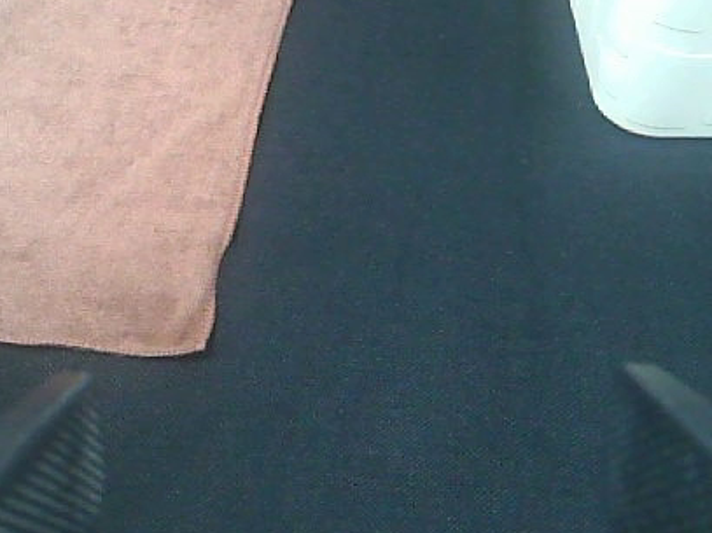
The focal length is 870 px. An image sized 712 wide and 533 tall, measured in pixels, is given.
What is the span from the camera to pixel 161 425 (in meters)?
0.359

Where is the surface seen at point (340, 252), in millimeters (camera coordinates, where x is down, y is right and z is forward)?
(-7, -7, 409)

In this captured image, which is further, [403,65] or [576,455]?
[403,65]

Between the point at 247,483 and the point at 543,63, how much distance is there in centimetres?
28.2

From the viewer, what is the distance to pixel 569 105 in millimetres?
466

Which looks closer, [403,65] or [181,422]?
[181,422]

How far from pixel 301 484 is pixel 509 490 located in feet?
0.264

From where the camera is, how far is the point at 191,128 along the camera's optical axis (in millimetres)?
450

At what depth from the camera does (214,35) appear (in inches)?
19.34

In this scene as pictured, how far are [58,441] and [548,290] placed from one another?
1.051 ft

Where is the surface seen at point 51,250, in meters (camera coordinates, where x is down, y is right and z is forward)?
(-0.007, -0.140, 0.404)

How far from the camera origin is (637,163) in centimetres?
44.4

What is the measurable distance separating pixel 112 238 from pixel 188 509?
0.135m

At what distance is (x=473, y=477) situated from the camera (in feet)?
1.148

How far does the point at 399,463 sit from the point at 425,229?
4.58 inches

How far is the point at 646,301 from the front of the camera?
15.62 inches

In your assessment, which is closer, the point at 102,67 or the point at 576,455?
the point at 576,455

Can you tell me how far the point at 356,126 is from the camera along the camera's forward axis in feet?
1.491

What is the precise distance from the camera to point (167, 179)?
0.430 meters

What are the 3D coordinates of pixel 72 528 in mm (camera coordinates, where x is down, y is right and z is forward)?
(32, -34, 109)

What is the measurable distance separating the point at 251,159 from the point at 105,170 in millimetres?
72
